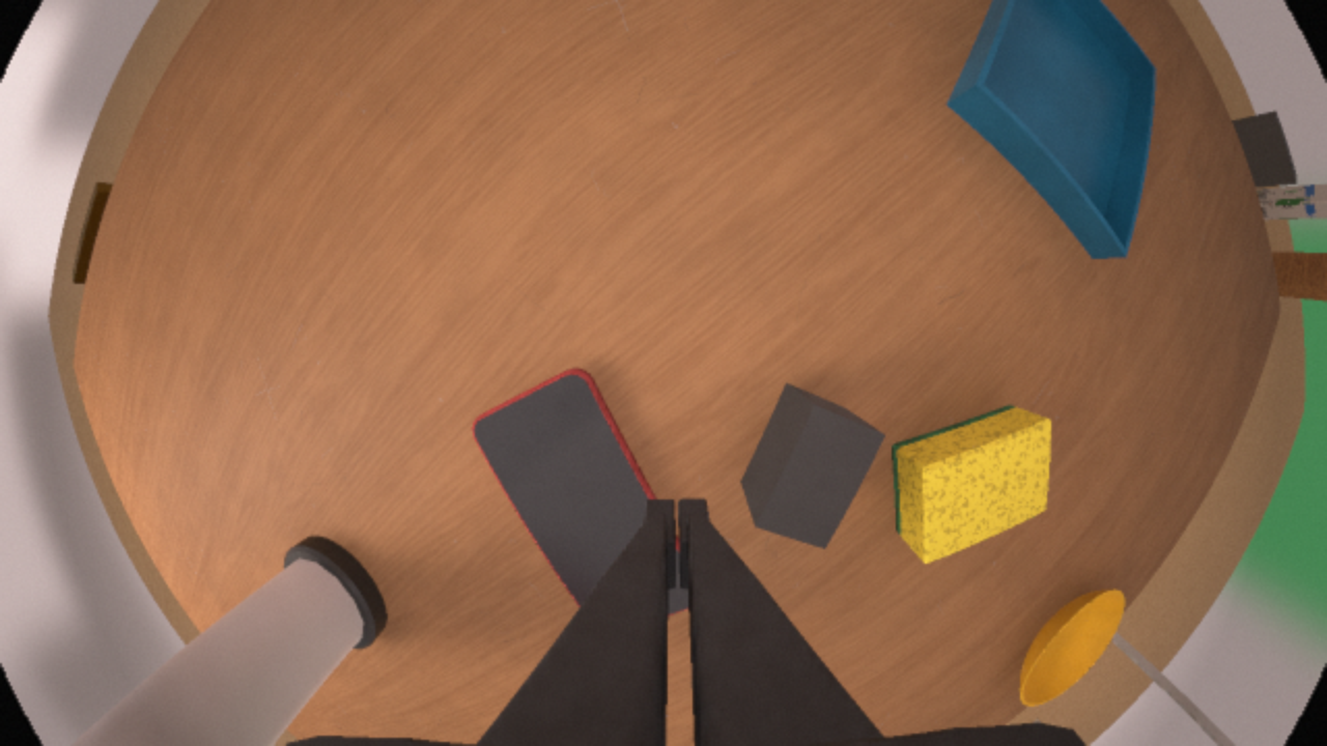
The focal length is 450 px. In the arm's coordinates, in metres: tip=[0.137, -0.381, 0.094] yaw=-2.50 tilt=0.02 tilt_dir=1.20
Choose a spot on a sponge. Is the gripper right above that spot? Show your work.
Sponge: pixel (971, 479)
Spot straight below the gripper: (678, 422)
Error right in the image ≈ 0.140 m
Error up in the image ≈ -0.025 m
Image right, in the arm's axes = (cos(yaw), sin(yaw)) = (cos(-2.50), sin(-2.50)) = (-0.801, -0.598)
Image up, in the arm's axes = (-sin(yaw), cos(yaw)) = (0.598, -0.801)
Move = error right × image right + error up × image up = 0.140 × (-0.801, -0.598) + (-0.025) × (0.598, -0.801) = (-0.127, -0.064) m
Target = tip + move = (0.137, -0.381) + (-0.127, -0.064) = (0.010, -0.445) m
Distance to move = √((-0.127)² + (-0.064)²) = 0.142 m
Lined up (within 0.02 m)? 0.142 ≥ 0.02, so no
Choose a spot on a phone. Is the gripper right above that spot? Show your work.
Phone: pixel (571, 479)
Spot straight below the gripper: (678, 422)
Error right in the image ≈ -0.052 m
Error up in the image ≈ -0.026 m
Image right, in the arm's axes = (cos(yaw), sin(yaw)) = (cos(-2.50), sin(-2.50)) = (-0.801, -0.598)
Image up, in the arm's axes = (-sin(yaw), cos(yaw)) = (0.598, -0.801)
Move = error right × image right + error up × image up = -0.052 × (-0.801, -0.598) + (-0.026) × (0.598, -0.801) = (0.026, 0.052) m
Target = tip + move = (0.137, -0.381) + (0.026, 0.052) = (0.163, -0.329) m
Distance to move = √(0.026² + 0.052²) = 0.058 m
Lined up (within 0.02 m)? 0.058 ≥ 0.02, so no
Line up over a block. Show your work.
Block: pixel (807, 467)
Spot straight below the gripper: (678, 422)
Error right in the image ≈ 0.051 m
Error up in the image ≈ -0.007 m
Image right, in the arm's axes = (cos(yaw), sin(yaw)) = (cos(-2.50), sin(-2.50)) = (-0.801, -0.598)
Image up, in the arm's axes = (-sin(yaw), cos(yaw)) = (0.598, -0.801)
Move = error right × image right + error up × image up = 0.051 × (-0.801, -0.598) + (-0.007) × (0.598, -0.801) = (-0.045, -0.025) m
Target = tip + move = (0.137, -0.381) + (-0.045, -0.025) = (0.092, -0.406) m
Distance to move = √((-0.045)² + (-0.025)²) = 0.051 m
Lined up to begin with (within 0.02 m)? 0.051 ≥ 0.02, so no
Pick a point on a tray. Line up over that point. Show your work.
Tray: pixel (1066, 110)
Spot straight below the gripper: (678, 422)
Error right in the image ≈ 0.261 m
Error up in the image ≈ 0.191 m
Image right, in the arm's axes = (cos(yaw), sin(yaw)) = (cos(-2.50), sin(-2.50)) = (-0.801, -0.598)
Image up, in the arm's axes = (-sin(yaw), cos(yaw)) = (0.598, -0.801)
Move = error right × image right + error up × image up = 0.261 × (-0.801, -0.598) + 0.191 × (0.598, -0.801) = (-0.095, -0.309) m
Target = tip + move = (0.137, -0.381) + (-0.095, -0.309) = (0.042, -0.690) m
Distance to move = √((-0.095)² + (-0.309)²) = 0.323 m
Lined up to begin with (within 0.02 m)? 0.323 ≥ 0.02, so no
